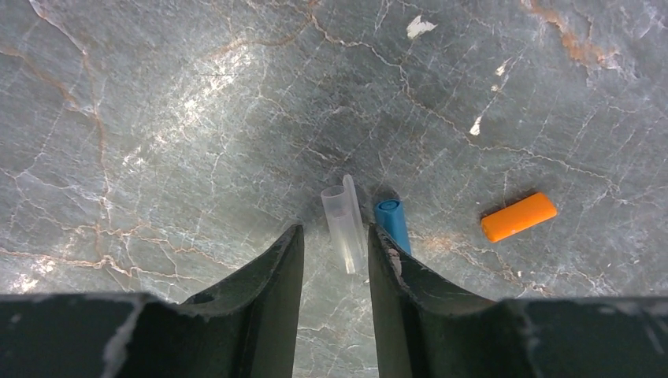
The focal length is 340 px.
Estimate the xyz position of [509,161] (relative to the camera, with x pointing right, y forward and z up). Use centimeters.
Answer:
(7.6, 15.1, 1.3)

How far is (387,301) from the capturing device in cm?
8.8

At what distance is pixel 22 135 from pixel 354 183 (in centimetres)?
12.8

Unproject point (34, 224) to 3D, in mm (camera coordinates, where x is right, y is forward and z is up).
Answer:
(-126, 139, -14)

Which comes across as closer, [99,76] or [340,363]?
[99,76]

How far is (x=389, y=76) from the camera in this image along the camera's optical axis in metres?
0.132

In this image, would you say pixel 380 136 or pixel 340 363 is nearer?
pixel 380 136

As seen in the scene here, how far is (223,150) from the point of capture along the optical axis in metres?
0.136

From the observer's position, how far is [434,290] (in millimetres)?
78

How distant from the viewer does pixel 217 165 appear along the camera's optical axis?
13.8cm

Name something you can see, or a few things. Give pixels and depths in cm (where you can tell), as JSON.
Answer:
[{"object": "clear pen cap", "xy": [343, 224]}, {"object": "orange cap", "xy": [518, 216], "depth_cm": 15.5}, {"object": "blue cap", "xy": [393, 223], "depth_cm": 14.6}]

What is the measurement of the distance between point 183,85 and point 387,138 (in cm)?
8.1

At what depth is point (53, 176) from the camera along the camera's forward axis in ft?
0.436

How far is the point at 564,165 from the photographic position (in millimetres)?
155

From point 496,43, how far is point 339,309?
138 mm

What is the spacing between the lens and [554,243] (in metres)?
0.171
